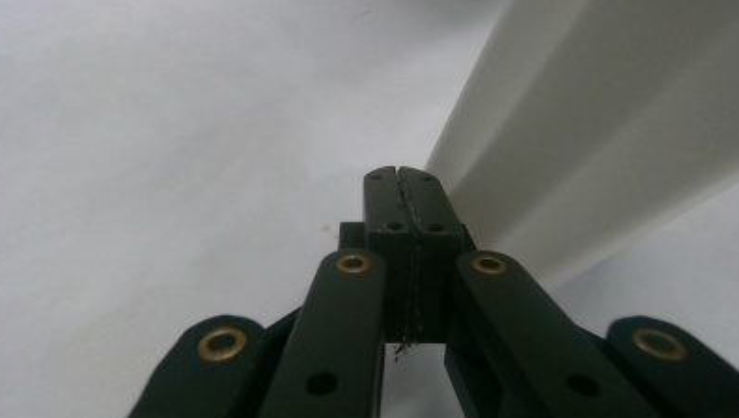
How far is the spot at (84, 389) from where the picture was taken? Around 10.0 cm.
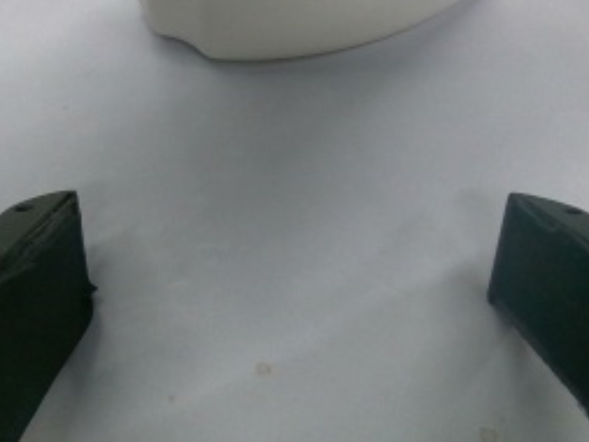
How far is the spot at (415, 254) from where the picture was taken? Around 10.9 cm.
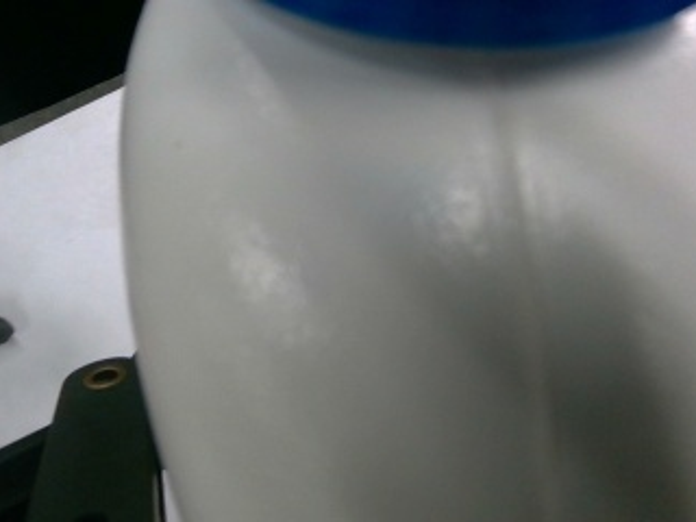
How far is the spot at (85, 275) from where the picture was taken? Around 36.3 cm.
